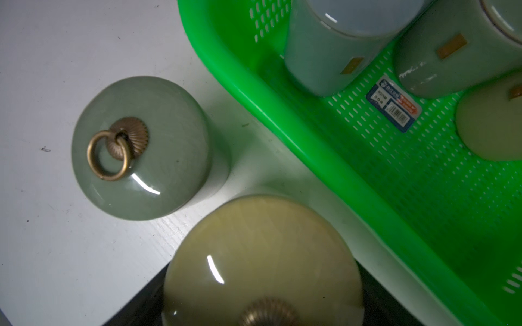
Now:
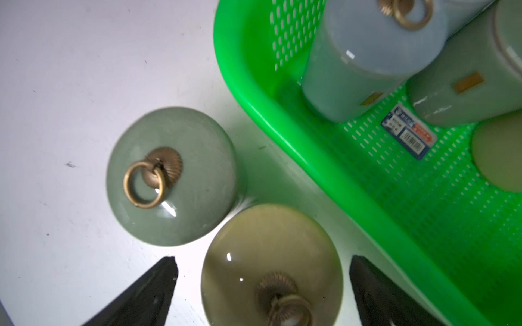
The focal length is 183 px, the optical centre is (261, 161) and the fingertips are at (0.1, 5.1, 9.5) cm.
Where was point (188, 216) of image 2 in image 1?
[158, 188]
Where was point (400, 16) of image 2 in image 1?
out of view
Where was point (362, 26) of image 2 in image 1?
out of view
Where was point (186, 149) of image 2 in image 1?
[153, 119]
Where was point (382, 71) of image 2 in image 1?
[362, 31]
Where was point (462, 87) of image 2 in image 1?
[446, 52]
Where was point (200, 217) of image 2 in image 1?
[171, 188]
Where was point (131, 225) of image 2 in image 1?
[101, 201]
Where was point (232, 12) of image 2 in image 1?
out of view
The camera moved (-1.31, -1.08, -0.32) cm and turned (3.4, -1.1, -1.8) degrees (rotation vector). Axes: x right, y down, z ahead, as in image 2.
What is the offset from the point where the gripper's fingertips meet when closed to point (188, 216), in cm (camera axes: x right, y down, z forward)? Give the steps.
In image 1: (158, 188)
Lens distortion: small
With the camera's turn undone = (158, 188) rotated by (-3.4, 1.1, 1.8) degrees = (161, 196)
Disparity in x = 161 - 188 = -27 px
Pixels from centre = 161 - 261 = -100 px
Depth = (focal length * move right - pixels from centre * move ahead) / disparity = (183 * (-1.31) - (-100) * (-0.32)) / (-27) = (-239.73 - 32) / (-27) = -271.73 / (-27) = 10.1 cm
Right of the camera ~ -4.0 cm
Down from the camera ~ 2.8 cm
Offset = (right, down, depth) - fingertips = (-4.0, 2.8, 10.1) - (0.1, 5.1, 9.5) = (-4.1, -2.3, 0.6) cm
Between the fingers? maybe
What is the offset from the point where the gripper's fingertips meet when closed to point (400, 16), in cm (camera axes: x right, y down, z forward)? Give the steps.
In image 1: out of view, so can't triangulate
Depth by eye ~ 10.4 cm
Right of the camera ~ 8.0 cm
Down from the camera ~ -7.7 cm
Offset = (right, down, depth) - fingertips = (8.0, -7.7, 10.4) - (0.1, 5.1, 9.5) = (7.9, -12.8, 0.9) cm
Between the fingers? no
